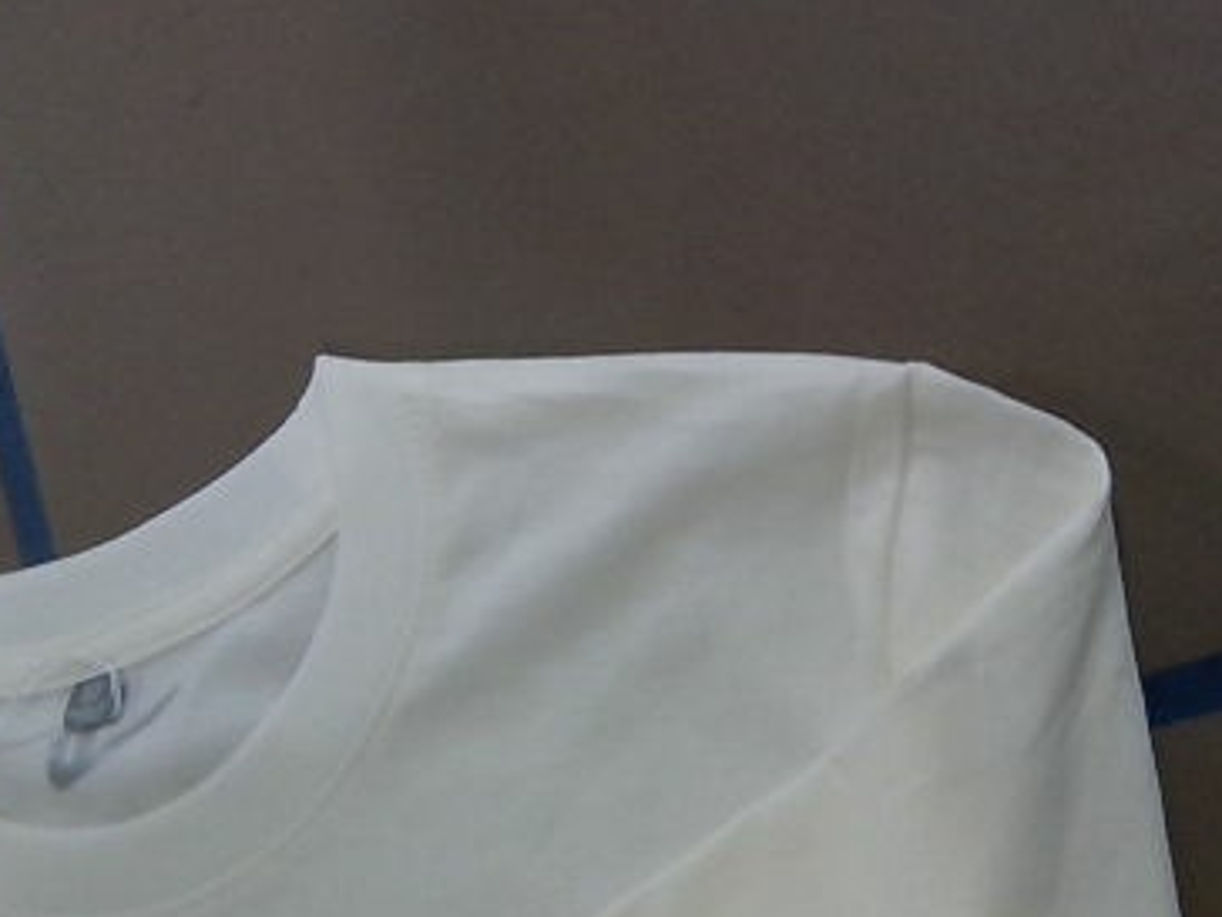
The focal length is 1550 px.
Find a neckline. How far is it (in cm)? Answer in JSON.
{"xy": [320, 485], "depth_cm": 32.6}
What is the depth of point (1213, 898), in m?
0.278
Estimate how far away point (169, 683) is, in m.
0.334
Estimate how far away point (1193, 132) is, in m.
0.287
